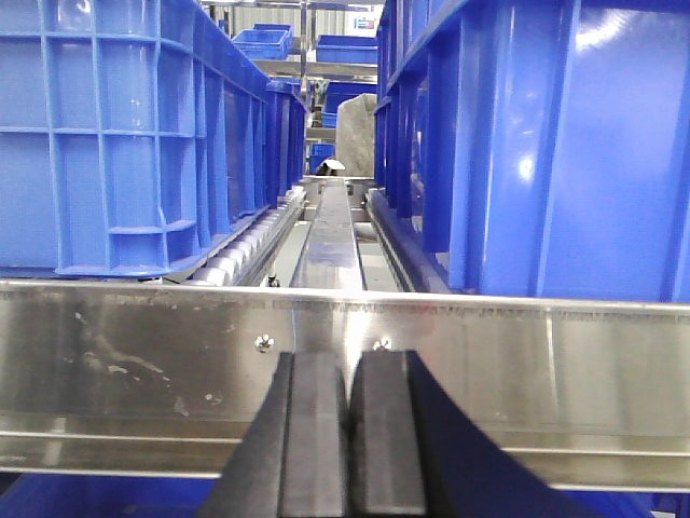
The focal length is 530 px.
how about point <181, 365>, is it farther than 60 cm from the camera no
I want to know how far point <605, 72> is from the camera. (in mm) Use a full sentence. In camera coordinates, point <605, 72> has a depth of 252 mm.
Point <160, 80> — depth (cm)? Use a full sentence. From the lens, point <160, 80> is about 29.0 cm away.
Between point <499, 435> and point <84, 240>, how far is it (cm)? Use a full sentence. The direct distance between point <84, 240> and point <499, 435> works out to 23.7 cm.
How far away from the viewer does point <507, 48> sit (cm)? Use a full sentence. Measured from the camera, point <507, 48> is 25.2 cm away.
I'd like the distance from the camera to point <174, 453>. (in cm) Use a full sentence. Point <174, 453> is at a depth of 25.5 cm.
